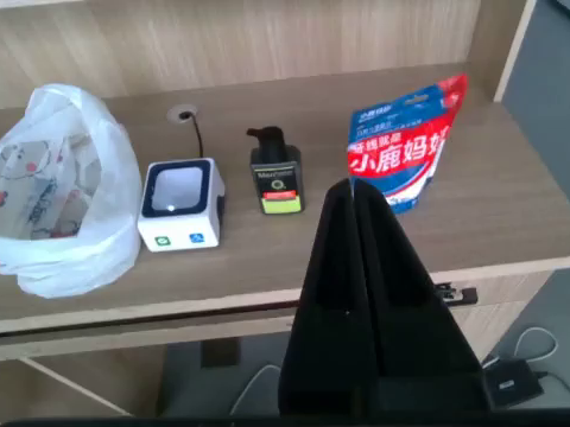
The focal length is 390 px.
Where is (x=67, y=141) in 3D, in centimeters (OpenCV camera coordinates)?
(-36.2, -12.1, 68.0)

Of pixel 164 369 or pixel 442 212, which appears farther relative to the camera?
pixel 164 369

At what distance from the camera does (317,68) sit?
2.538 ft

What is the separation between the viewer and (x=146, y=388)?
3.629 ft

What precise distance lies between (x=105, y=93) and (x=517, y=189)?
2.546ft

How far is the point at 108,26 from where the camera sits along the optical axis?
0.702 metres

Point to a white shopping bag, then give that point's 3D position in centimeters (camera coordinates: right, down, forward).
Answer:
(42, 195), at (-37.1, -2.9, 62.9)

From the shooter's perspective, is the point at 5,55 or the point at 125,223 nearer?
the point at 125,223

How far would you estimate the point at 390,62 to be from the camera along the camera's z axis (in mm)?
769

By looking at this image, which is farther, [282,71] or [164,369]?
[164,369]

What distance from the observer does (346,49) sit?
0.745 m

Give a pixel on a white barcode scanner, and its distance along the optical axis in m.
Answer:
[181,203], 0.521 m

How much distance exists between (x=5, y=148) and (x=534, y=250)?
2.562ft

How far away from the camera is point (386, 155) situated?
46.2 centimetres

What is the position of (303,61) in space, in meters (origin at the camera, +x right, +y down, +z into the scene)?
(0.039, -0.302, 0.762)

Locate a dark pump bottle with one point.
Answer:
[276, 176]

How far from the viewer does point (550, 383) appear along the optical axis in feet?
4.033

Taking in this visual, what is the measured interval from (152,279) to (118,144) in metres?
0.206

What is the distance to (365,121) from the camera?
0.406 meters

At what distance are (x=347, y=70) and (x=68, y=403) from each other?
1045 mm
